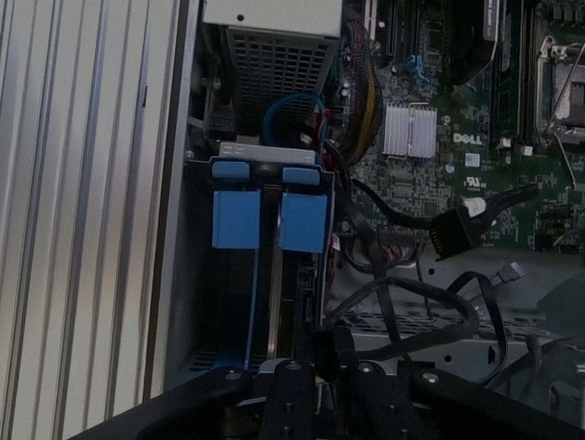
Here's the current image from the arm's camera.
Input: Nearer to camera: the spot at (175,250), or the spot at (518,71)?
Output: The spot at (175,250).
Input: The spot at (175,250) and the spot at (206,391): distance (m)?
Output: 0.073 m.
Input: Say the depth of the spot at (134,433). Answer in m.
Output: 0.081 m.
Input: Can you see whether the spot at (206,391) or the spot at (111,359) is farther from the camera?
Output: The spot at (111,359).
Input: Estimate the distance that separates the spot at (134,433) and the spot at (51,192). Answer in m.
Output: 0.295 m.
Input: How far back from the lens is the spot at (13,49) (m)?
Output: 0.320 m.
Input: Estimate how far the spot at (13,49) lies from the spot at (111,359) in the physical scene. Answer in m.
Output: 0.277 m.
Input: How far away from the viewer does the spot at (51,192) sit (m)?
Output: 0.313 m.
